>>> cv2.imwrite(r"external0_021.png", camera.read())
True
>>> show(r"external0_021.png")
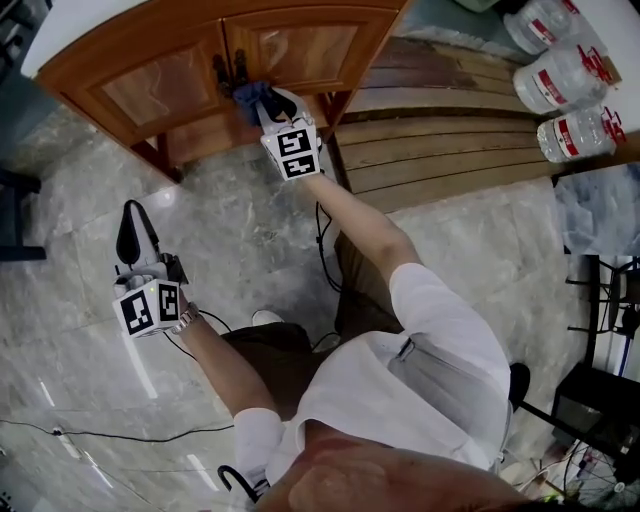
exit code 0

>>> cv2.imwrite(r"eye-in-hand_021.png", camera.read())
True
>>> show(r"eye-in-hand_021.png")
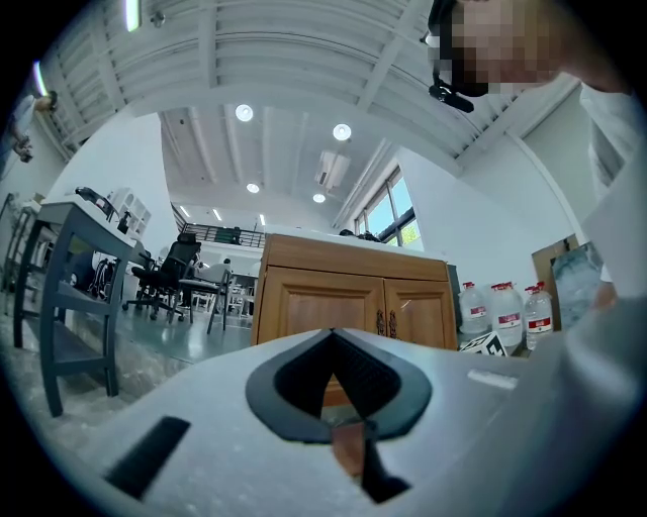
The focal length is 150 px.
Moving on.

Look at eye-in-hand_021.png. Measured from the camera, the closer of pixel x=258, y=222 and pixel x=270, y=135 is pixel x=270, y=135.
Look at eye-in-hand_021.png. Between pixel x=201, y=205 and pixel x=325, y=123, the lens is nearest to pixel x=325, y=123.
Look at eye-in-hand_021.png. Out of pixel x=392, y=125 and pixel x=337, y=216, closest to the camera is pixel x=392, y=125.
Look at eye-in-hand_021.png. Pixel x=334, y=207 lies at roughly 7.7 m from the camera.
